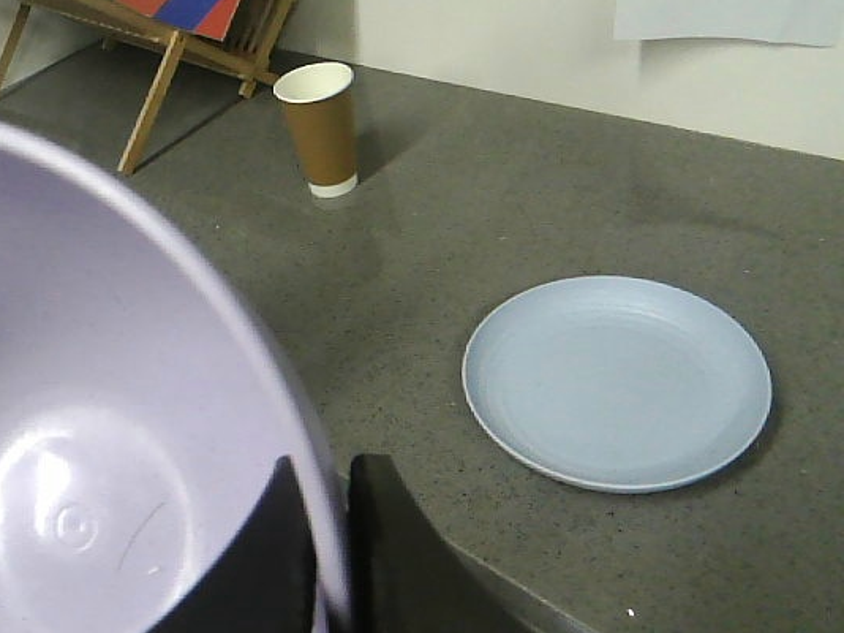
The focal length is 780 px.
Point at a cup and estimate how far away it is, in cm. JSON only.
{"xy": [315, 92], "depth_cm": 88.4}
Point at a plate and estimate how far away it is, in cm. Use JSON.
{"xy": [614, 382], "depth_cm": 61.9}
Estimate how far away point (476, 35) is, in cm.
100.5
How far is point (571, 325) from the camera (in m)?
0.67
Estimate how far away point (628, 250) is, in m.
0.75
